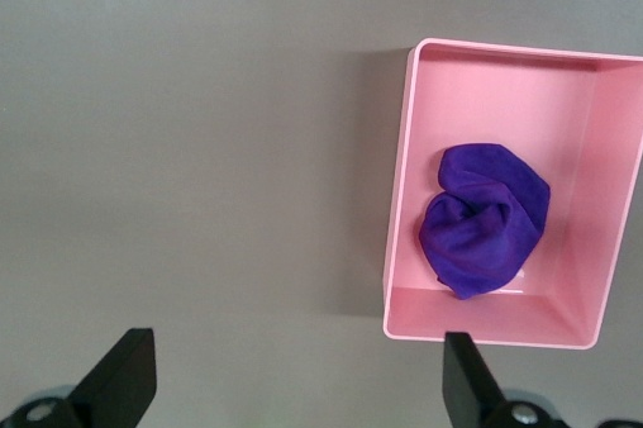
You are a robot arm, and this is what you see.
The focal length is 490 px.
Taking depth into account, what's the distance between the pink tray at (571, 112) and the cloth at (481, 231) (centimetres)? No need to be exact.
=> Just about 18 centimetres.
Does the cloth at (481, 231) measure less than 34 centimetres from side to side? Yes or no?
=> yes
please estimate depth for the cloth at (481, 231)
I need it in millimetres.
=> 560 millimetres from the camera.
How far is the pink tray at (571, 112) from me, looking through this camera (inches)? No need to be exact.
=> 23 inches from the camera.
